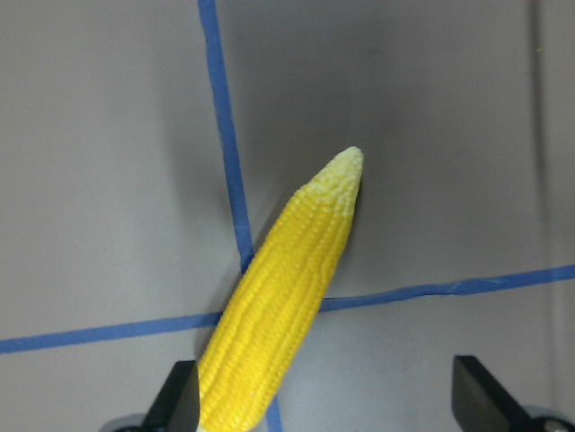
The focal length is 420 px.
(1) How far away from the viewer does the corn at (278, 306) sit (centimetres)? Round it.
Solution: 25 cm
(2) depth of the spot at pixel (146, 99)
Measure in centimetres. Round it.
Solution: 25 cm
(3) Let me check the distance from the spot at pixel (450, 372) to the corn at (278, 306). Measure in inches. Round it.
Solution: 6 in
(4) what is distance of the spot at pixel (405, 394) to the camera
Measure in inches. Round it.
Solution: 12 in
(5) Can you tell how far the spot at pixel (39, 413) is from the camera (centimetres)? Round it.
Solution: 29 cm
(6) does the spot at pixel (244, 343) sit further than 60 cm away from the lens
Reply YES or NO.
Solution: NO
